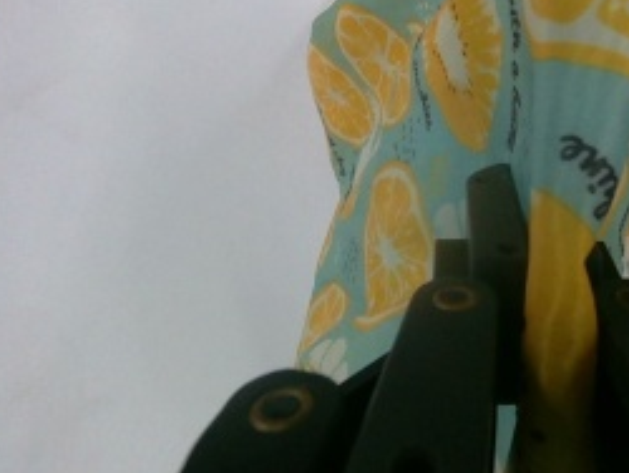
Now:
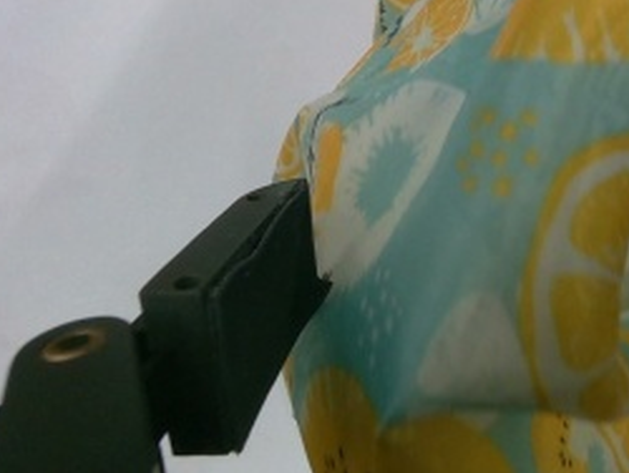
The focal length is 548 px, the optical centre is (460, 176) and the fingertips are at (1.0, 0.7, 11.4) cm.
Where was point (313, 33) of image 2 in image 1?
[271, 175]
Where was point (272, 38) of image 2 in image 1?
[232, 193]
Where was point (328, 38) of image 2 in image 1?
[288, 175]
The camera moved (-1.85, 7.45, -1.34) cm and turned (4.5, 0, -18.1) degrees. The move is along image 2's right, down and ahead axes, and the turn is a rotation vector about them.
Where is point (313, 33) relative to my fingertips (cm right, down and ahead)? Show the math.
In image 1: (271, 175)
Lens distortion: small
With the camera's turn undone = (271, 175) rotated by (-4.5, 0, 18.1) degrees = (274, 159)
Shift in y = 159 - 33 = 126 px
Pixels from centre = 159 - 176 = -17 px
Depth = (focal length * move down - pixels from centre * move ahead) / shift = (548 * 7.45 - (-17) * (-1.34)) / 126 = (4082.6 - 22.78) / 126 = 4059.82 / 126 = 32.2 cm
Right of the camera = (x - centre x) * depth / focal length = (313 - 460) * 32.2 / 548 = -8.6 cm
Down from the camera = (y - centre y) * depth / focal length = (33 - 176) * 32.2 / 548 = -8.4 cm
From the fingertips = (right, down, depth) - fingertips = (-8.6, -8.4, 32.2) - (1.0, 0.7, 11.4) = (-9.6, -9.1, 20.8) cm
Between the fingers? no
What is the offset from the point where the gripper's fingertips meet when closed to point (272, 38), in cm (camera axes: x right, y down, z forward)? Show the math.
In image 1: (232, 193)
Lens distortion: small
With the camera's turn undone = (232, 193) rotated by (-4.5, 0, 18.1) degrees = (231, 164)
Shift in y = 164 - 38 = 126 px
Pixels from centre = 164 - 176 = -12 px
Depth = (focal length * move down - pixels from centre * move ahead) / shift = (548 * 7.45 - (-12) * (-1.34)) / 126 = (4082.6 - 16.08) / 126 = 4066.52 / 126 = 32.3 cm
Right of the camera = (x - centre x) * depth / focal length = (272 - 460) * 32.3 / 548 = -11.1 cm
Down from the camera = (y - centre y) * depth / focal length = (38 - 176) * 32.3 / 548 = -8.1 cm
From the fingertips = (right, down, depth) - fingertips = (-11.1, -8.1, 32.3) - (1.0, 0.7, 11.4) = (-12.1, -8.8, 20.9) cm
Between the fingers? no
